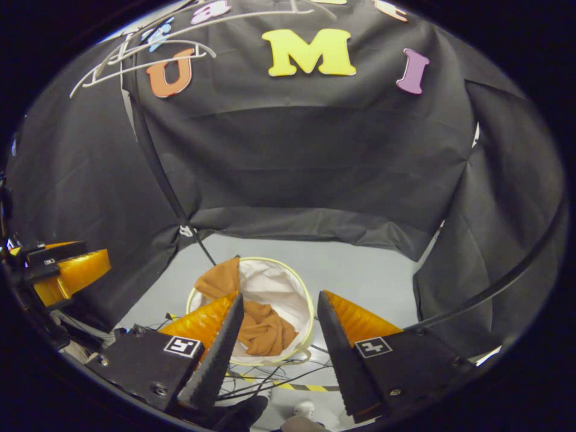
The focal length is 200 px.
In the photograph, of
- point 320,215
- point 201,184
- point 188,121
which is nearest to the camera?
point 188,121

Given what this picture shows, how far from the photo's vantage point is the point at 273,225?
3.710ft

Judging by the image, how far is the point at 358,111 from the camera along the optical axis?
2.100 feet

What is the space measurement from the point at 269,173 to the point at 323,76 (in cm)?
56.9

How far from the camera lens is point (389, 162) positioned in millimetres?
801

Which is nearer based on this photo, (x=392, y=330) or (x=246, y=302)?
(x=392, y=330)

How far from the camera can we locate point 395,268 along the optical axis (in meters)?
0.998

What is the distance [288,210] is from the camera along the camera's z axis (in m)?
1.093

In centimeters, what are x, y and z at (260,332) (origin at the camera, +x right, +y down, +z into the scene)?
(-9.6, 47.4, 56.9)

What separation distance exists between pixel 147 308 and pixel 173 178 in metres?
0.873

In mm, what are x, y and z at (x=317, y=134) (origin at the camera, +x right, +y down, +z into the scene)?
(125, -389, 742)

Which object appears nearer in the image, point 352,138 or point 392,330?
point 392,330

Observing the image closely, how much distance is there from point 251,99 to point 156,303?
1264 millimetres

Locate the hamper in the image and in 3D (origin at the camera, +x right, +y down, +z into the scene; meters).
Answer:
(275,283), at (-0.041, 0.252, 0.598)

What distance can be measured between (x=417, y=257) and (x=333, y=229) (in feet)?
1.999

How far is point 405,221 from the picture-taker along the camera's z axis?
102.8cm

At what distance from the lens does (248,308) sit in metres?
0.619

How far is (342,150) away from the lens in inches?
30.98
